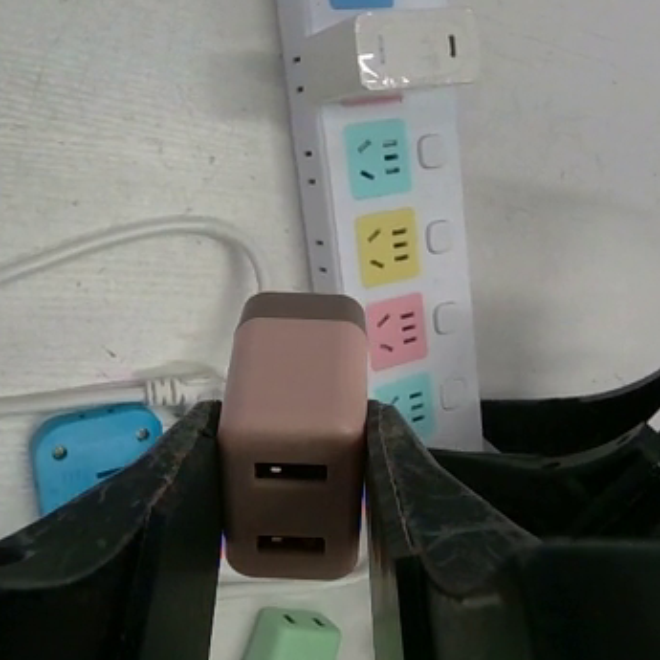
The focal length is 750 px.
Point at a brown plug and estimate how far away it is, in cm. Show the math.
Pixel: (293, 383)
Endpoints: (285, 579), (299, 294)
Apparent size = √((299 - 285)² + (579 - 294)²) = 285 px
Physical size ≈ 5.6 cm
Depth = focal length × physical size / apparent size = 750 × 5.6 / 285 = 14.7 cm
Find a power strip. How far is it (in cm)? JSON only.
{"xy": [387, 215], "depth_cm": 35.9}
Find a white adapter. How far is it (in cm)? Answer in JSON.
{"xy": [396, 52], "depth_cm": 28.4}
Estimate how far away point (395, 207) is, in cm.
36.1
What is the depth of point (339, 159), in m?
0.342
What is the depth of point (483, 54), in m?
0.408
